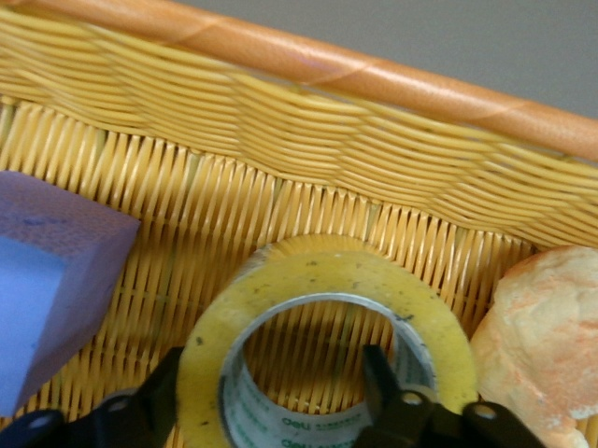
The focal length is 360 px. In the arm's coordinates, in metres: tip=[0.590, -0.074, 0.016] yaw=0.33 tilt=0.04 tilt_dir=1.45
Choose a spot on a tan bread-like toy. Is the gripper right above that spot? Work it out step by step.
Tan bread-like toy: at (547, 346)
Spot straight below the gripper: (278, 346)
Offset right in the image ≈ 0.102 m
Offset up in the image ≈ 0.016 m
Image right, in the arm's axes = (cos(yaw), sin(yaw)) = (cos(0.33), sin(0.33)) = (0.946, 0.324)
Image up, in the arm's axes = (-sin(yaw), cos(yaw)) = (-0.324, 0.946)
Move = offset right × image right + offset up × image up = 0.102 × (0.946, 0.324) + 0.016 × (-0.324, 0.946) = (0.091, 0.048) m
New position = tip + move = (0.590, -0.074) + (0.091, 0.048) = (0.681, -0.026) m
Length of the move = √(0.091² + 0.048²) = 0.103 m
Lined up (within 0.02 m)? 0.103 ≥ 0.02, so no
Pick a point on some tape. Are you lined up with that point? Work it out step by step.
Tape: at (280, 280)
Spot straight below the gripper: (278, 346)
Offset right in the image ≈ 0.003 m
Offset up in the image ≈ 0.046 m
Image right, in the arm's axes = (cos(yaw), sin(yaw)) = (cos(0.33), sin(0.33)) = (0.946, 0.324)
Image up, in the arm's axes = (-sin(yaw), cos(yaw)) = (-0.324, 0.946)
Move = offset right × image right + offset up × image up = 0.003 × (0.946, 0.324) + 0.046 × (-0.324, 0.946) = (-0.012, 0.044) m
New position = tip + move = (0.590, -0.074) + (-0.012, 0.044) = (0.578, -0.030) m
Length of the move = √((-0.012)² + 0.044²) = 0.046 m
Lined up (within 0.02 m)? 0.046 ≥ 0.02, so no
